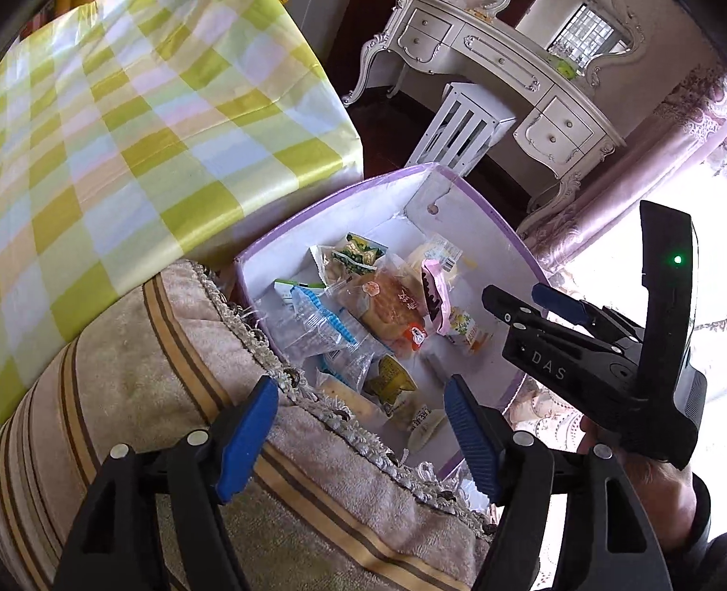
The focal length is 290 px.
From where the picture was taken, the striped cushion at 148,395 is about 9.1cm away.
